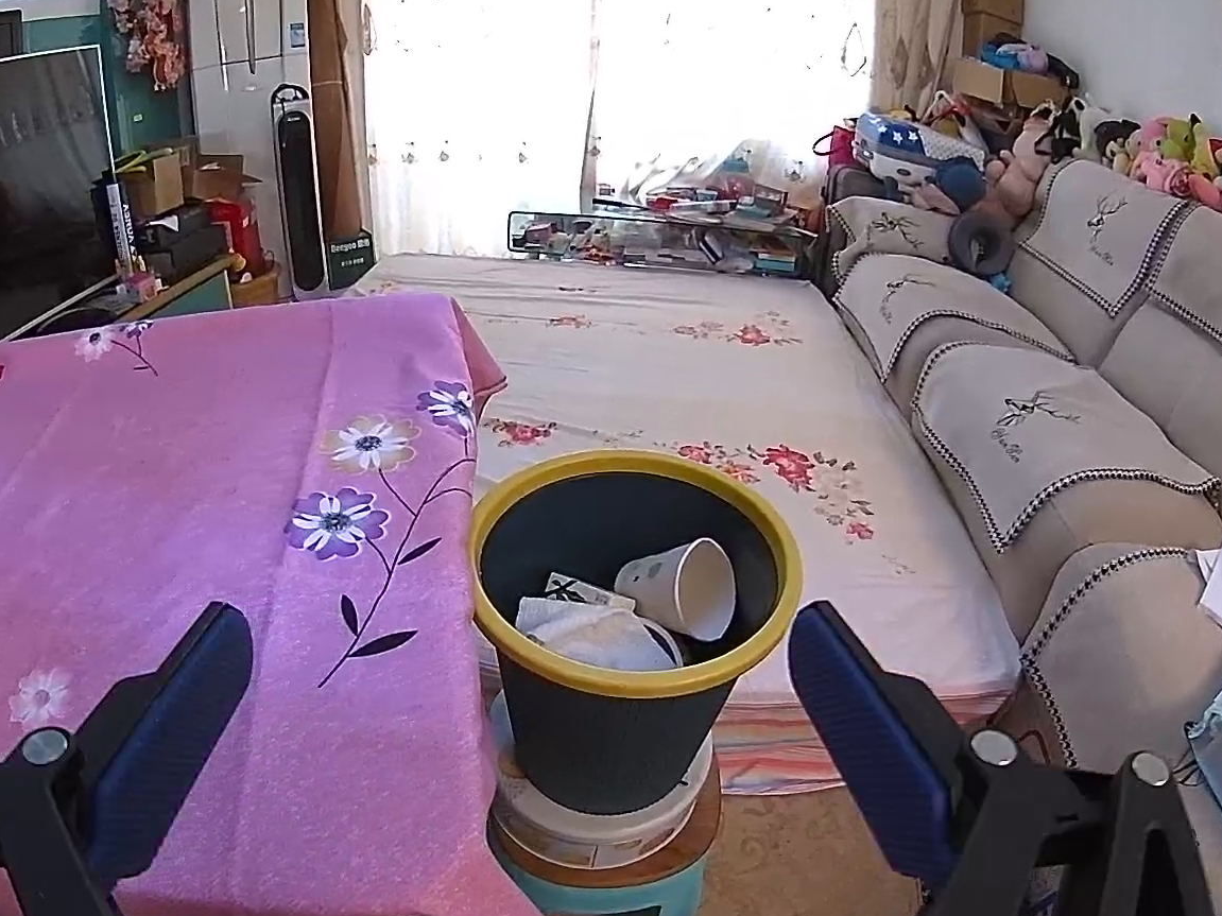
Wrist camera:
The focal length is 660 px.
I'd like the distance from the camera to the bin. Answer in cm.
about 46.4 cm
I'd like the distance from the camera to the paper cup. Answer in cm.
about 46.8 cm
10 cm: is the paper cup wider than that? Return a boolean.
false
